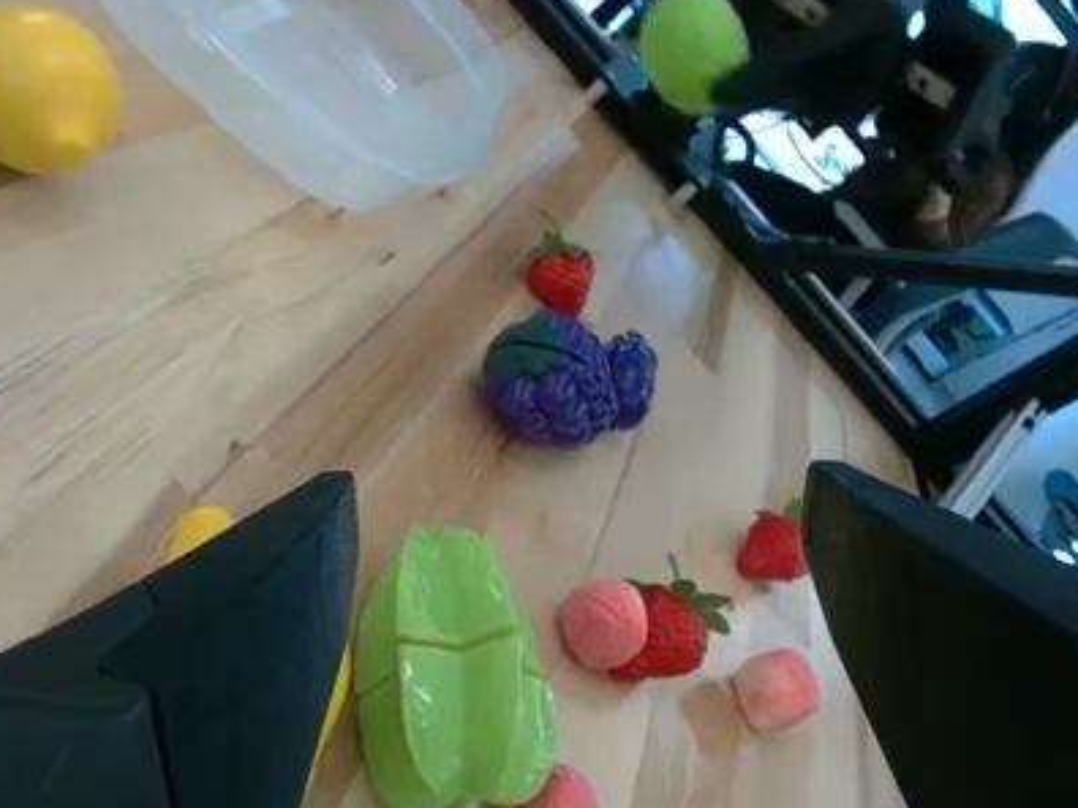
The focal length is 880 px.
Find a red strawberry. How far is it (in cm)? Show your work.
Position in the image: (684, 613)
Endpoints: (626, 682), (696, 588)
Span in the image = √((696 − 626)² + (682 − 588)²) = 117 px
True span ≈ 4.1 cm
Depth = focal length × true span ÷ span in the image = 880 × 4.1 ÷ 117 = 30.8 cm
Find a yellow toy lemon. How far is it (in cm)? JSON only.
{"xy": [31, 74], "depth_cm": 22.5}
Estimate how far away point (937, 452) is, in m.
0.798
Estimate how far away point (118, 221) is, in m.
0.267
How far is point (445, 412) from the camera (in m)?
0.327
